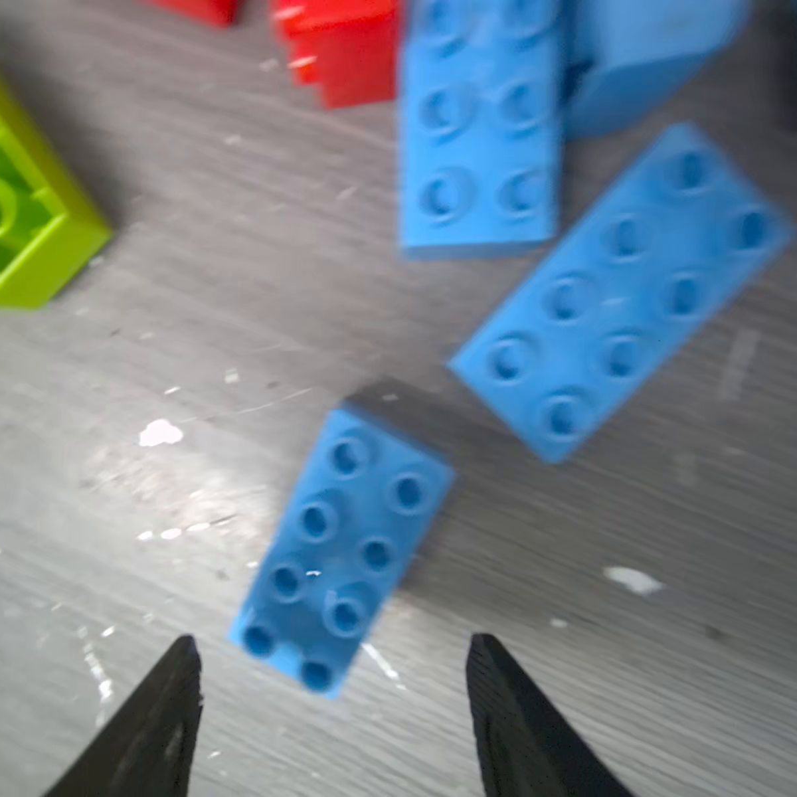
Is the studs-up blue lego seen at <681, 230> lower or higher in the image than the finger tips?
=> Higher.
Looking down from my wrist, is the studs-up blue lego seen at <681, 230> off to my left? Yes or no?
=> No.
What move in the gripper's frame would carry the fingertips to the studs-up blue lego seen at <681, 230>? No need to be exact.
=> Right: 71 mm / up: 76 mm / forward: 33 mm.
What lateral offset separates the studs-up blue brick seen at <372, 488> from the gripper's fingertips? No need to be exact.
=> Right: 9 mm.
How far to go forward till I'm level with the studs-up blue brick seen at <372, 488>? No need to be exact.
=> 23 mm.
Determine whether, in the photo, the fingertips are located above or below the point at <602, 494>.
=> Below.
